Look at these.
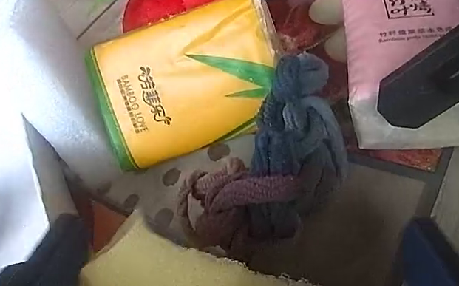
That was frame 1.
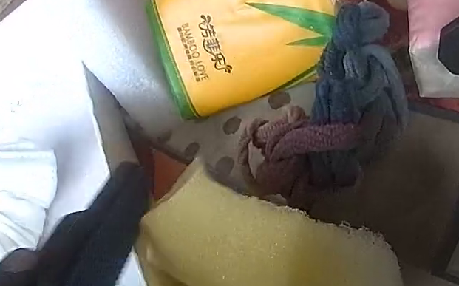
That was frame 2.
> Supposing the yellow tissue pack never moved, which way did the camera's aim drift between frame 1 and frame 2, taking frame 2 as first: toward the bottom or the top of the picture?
the top
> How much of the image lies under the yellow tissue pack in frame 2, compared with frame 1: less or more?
more
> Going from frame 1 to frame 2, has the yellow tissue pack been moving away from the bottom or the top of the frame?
the bottom
